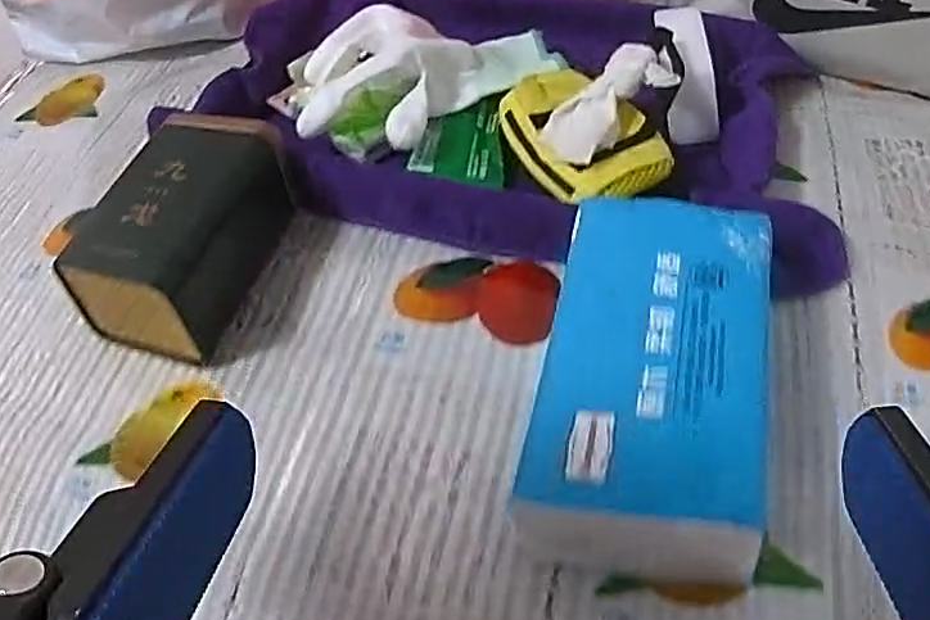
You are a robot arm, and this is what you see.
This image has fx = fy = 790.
Where the blue tissue pack at <644, 460> is the reference, is the green packet at <465, 148> right or left of it in the photo? Left
Which vertical direction in the frame gets the purple cloth tray at <522, 222> over to the blue tissue pack at <644, 460>? Down
Say whether the green packet at <465, 148> appears up or down from the blue tissue pack at <644, 460> in the image. Up
If the green packet at <465, 148> stays put, does the blue tissue pack at <644, 460> need a nudge closer to the camera or farther from the camera to meet it? Farther
Quick check: is the blue tissue pack at <644, 460> more than 7.3 in wide? No
Relative to the blue tissue pack at <644, 460>, is the purple cloth tray at <522, 222> farther from or closer to the camera? Farther
